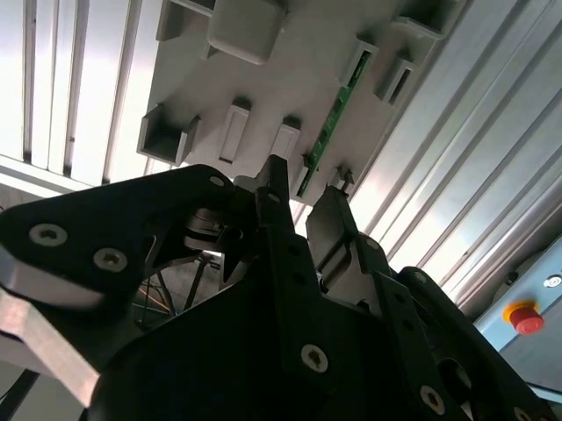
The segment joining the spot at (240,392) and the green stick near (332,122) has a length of 10.2 inches.
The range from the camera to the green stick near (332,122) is 11.5 inches.
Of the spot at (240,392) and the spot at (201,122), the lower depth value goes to the spot at (240,392).
